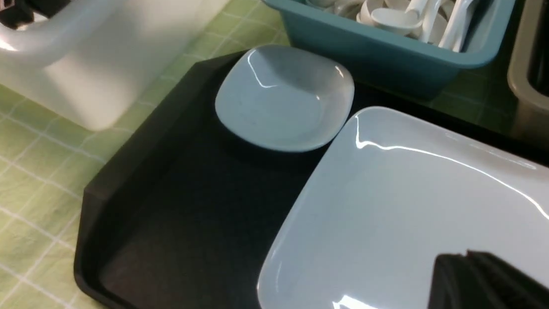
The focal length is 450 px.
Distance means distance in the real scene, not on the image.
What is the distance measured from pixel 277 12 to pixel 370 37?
0.620ft

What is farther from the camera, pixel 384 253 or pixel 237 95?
pixel 237 95

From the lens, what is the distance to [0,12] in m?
0.36

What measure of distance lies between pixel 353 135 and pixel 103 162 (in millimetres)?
241

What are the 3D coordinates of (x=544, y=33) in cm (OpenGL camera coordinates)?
(30.5, 13.7, -50.1)

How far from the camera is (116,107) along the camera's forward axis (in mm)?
461

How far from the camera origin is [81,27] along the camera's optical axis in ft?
1.14

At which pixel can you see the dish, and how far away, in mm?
(283, 98), 474 mm

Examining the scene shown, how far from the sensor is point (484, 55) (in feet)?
1.26

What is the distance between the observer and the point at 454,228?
38.2cm

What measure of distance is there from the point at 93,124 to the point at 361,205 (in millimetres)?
271

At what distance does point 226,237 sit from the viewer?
39.3 centimetres

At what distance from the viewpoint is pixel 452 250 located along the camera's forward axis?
1.220 feet

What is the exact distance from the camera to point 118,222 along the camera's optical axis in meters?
0.40

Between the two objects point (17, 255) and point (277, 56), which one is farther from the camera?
point (277, 56)

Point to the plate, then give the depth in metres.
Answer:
[419, 205], 0.395 metres

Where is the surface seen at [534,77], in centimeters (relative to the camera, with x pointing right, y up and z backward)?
(27.1, 8.0, -46.2)

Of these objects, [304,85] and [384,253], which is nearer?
[384,253]

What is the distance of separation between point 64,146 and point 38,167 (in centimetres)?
3.0
